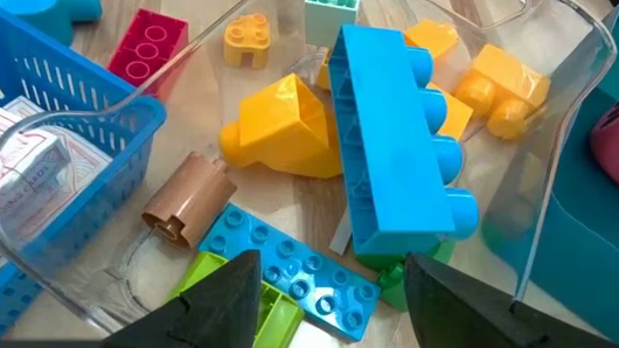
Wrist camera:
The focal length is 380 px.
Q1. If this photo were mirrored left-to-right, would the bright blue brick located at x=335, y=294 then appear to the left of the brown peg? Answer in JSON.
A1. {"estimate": "yes"}

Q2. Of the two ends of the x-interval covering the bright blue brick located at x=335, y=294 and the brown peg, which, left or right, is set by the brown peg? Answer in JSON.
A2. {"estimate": "left"}

